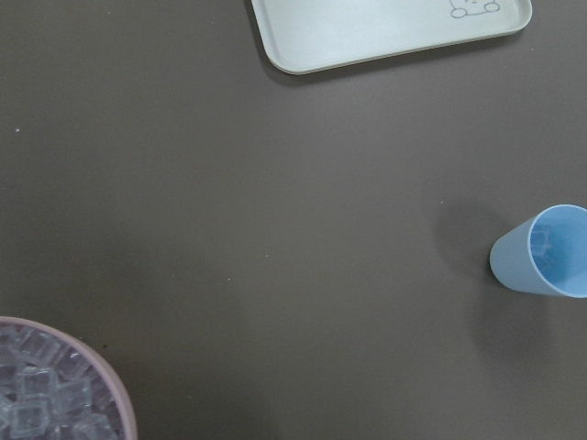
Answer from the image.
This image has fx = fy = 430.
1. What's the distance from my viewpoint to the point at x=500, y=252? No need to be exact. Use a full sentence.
The z-distance from the camera to the point at x=500, y=252 is 40 centimetres.
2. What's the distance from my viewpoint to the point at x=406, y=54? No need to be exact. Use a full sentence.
The z-distance from the camera to the point at x=406, y=54 is 46 centimetres.
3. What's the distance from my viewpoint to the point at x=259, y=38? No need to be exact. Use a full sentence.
The z-distance from the camera to the point at x=259, y=38 is 46 centimetres.
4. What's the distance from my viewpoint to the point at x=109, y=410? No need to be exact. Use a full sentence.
The z-distance from the camera to the point at x=109, y=410 is 32 centimetres.
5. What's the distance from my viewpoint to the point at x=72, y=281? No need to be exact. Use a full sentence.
The z-distance from the camera to the point at x=72, y=281 is 39 centimetres.
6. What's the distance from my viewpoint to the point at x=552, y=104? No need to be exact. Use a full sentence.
The z-distance from the camera to the point at x=552, y=104 is 46 centimetres.
